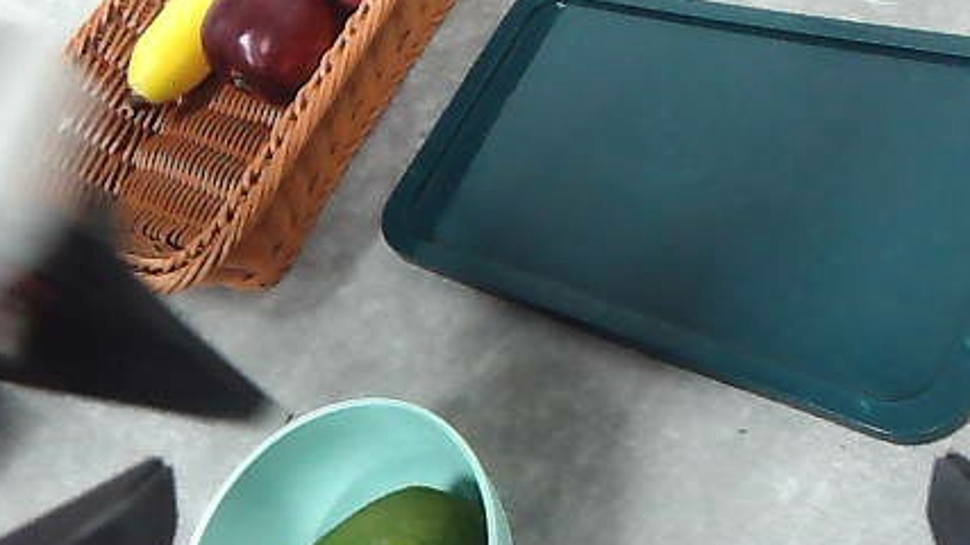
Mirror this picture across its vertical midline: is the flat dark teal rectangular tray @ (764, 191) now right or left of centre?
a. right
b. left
b
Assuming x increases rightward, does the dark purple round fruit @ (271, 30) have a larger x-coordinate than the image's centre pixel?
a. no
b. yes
a
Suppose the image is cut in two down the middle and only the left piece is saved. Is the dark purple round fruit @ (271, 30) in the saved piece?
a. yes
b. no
a
